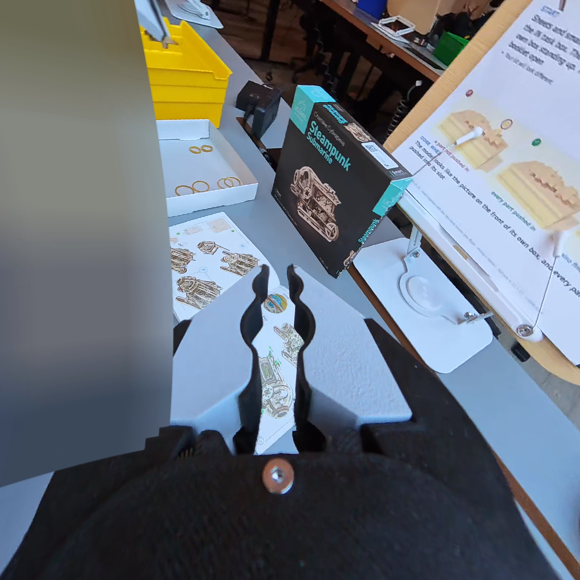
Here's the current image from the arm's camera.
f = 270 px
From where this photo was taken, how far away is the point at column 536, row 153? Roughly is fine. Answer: 25cm
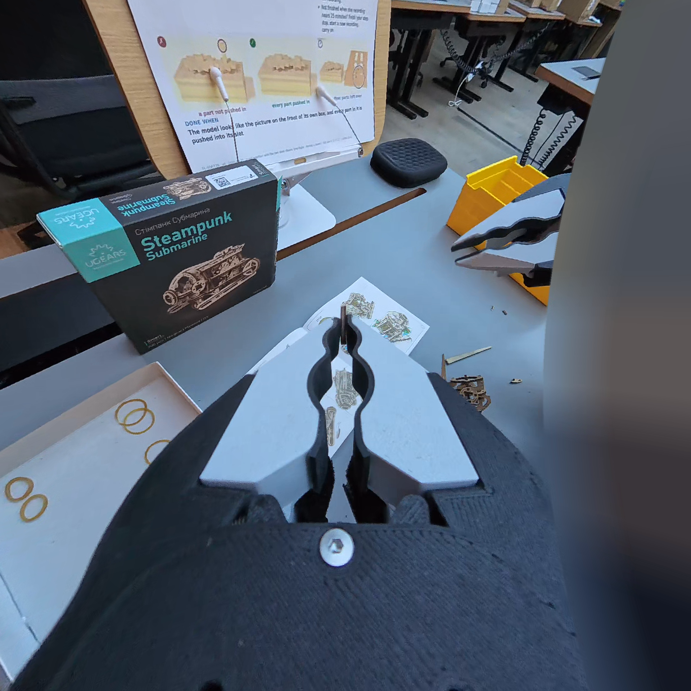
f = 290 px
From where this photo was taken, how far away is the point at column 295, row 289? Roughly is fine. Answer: 44cm
